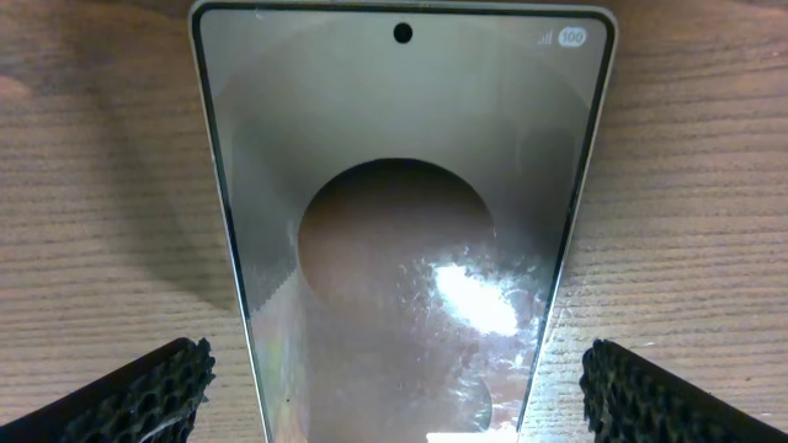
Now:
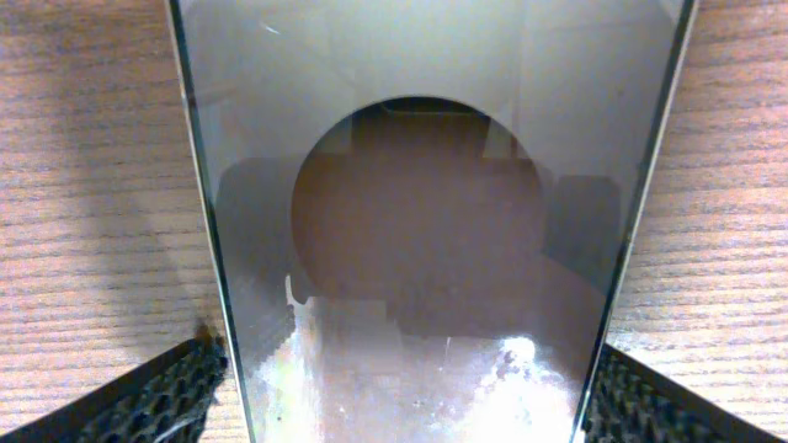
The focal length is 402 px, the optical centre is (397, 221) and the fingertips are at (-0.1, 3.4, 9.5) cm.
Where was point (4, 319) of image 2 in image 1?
[43, 317]
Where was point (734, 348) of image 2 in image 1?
[644, 339]
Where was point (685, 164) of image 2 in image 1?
[602, 199]
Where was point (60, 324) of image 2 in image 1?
[93, 321]
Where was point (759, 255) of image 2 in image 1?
[662, 267]
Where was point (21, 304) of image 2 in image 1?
[59, 305]
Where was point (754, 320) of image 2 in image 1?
[659, 317]
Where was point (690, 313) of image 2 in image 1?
[610, 311]
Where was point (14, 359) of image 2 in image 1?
[51, 350]
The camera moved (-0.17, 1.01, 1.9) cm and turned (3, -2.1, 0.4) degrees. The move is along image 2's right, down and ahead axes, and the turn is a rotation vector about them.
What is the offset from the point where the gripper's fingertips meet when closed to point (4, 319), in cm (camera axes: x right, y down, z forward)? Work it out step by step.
Same point in image 1: (43, 317)
Lens distortion: small
Corrected for the turn = (43, 317) rotated by (-3, 2.1, -0.4) degrees = (64, 339)
Parallax in x = 64 - 4 = 60 px
Pixels from centre = 64 - 397 = -333 px
Depth = (focal length × move right - pixels from centre × move ahead) / parallax = (402 × (-0.17) - (-333) × 1.9) / 60 = (-68.34 - (-632.7)) / 60 = 564.36 / 60 = 9.4 cm
Right of the camera = (x - centre x) × depth / focal length = (4 - 397) × 9.4 / 402 = -9.2 cm
Down from the camera = (y - centre y) × depth / focal length = (319 - 221) × 9.4 / 402 = 2.3 cm
From the fingertips = (right, down, depth) - fingertips = (-9.2, 2.3, 9.4) - (-0.1, 3.4, 9.5) = (-9.1, -1.1, -0.1) cm
Would closing now pinch that exact spot? no
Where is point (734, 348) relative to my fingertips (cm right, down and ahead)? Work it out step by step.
Same point in image 1: (644, 339)
Lens distortion: small
Corrected for the turn = (644, 339) rotated by (-3, 2.1, -0.4) degrees = (670, 364)
Parallax in x = 670 - 734 = -64 px
Pixels from centre = 670 - 397 = 273 px
Depth = (focal length × move right - pixels from centre × move ahead) / parallax = (402 × (-0.17) - 273 × 1.9) / (-64) = (-68.34 - 518.7) / (-64) = -587.04 / (-64) = 9.2 cm
Right of the camera = (x - centre x) × depth / focal length = (734 - 397) × 9.2 / 402 = 7.7 cm
Down from the camera = (y - centre y) × depth / focal length = (348 - 221) × 9.2 / 402 = 2.9 cm
From the fingertips = (right, down, depth) - fingertips = (7.7, 2.9, 9.2) - (-0.1, 3.4, 9.5) = (7.8, -0.5, -0.3) cm
Would closing now pinch that exact spot? no
